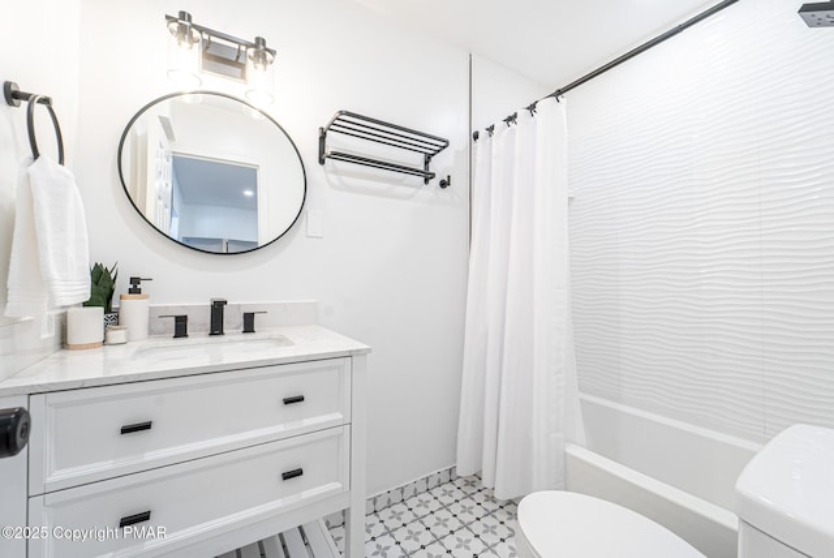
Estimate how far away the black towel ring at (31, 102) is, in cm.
73.4
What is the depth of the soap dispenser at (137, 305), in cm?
108.9
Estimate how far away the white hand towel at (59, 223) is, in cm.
78.1
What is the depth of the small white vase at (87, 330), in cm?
95.7
